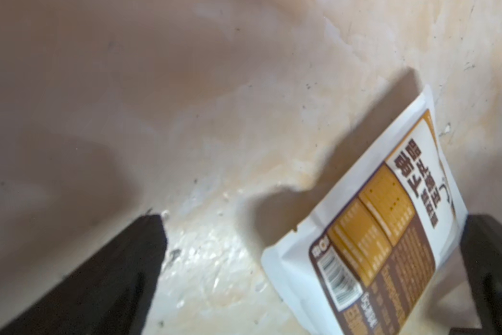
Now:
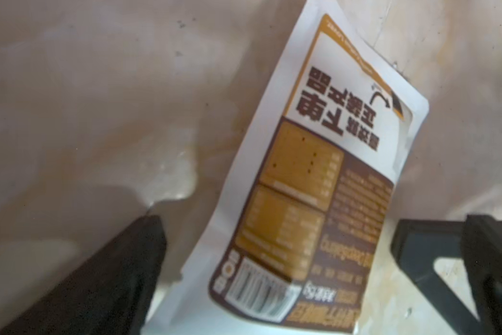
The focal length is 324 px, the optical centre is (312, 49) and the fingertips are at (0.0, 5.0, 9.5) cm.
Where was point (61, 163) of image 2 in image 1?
[233, 175]
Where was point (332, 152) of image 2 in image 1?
[408, 206]
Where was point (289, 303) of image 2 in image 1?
[352, 298]
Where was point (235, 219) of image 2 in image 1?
[333, 215]
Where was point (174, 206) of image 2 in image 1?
[294, 194]
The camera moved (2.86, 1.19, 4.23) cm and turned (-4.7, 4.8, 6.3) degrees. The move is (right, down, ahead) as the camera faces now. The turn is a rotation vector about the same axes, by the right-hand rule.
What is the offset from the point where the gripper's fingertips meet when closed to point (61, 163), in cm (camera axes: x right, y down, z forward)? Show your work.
In image 1: (233, 175)
Lens distortion: small
With the camera's turn undone = (233, 175) rotated by (4.7, -4.8, -6.3) degrees = (219, 157)
Parallax in x = 219 - 61 = 158 px
Pixels from centre = 219 - 312 = -93 px
Depth = (focal length * move right - pixels from centre * move ahead) / parallax = (324 * 2.86 - (-93) * 4.23) / 158 = (926.64 - (-393.39)) / 158 = 1320.03 / 158 = 8.4 cm
Right of the camera = (x - centre x) * depth / focal length = (61 - 312) * 8.4 / 324 = -6.5 cm
Down from the camera = (y - centre y) * depth / focal length = (163 - 49) * 8.4 / 324 = 3.0 cm
Offset = (right, down, depth) - fingertips = (-6.5, 3.0, 8.4) - (0.0, 5.0, 9.5) = (-6.5, -2.0, -1.1) cm
Would closing now pinch that exact spot? no
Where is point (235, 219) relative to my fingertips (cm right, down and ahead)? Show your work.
In image 1: (333, 215)
Lens distortion: small
With the camera's turn undone = (333, 215) rotated by (4.7, -4.8, -6.3) degrees = (322, 181)
Parallax in x = 322 - 235 = 87 px
Pixels from centre = 322 - 312 = 10 px
Depth = (focal length * move right - pixels from centre * move ahead) / parallax = (324 * 2.86 - 10 * 4.23) / 87 = (926.64 - 42.3) / 87 = 884.34 / 87 = 10.2 cm
Right of the camera ~ -2.4 cm
Down from the camera ~ 5.0 cm
Offset = (right, down, depth) - fingertips = (-2.4, 5.0, 10.2) - (0.0, 5.0, 9.5) = (-2.4, 0.0, 0.7) cm
Would closing now pinch that exact spot? maybe
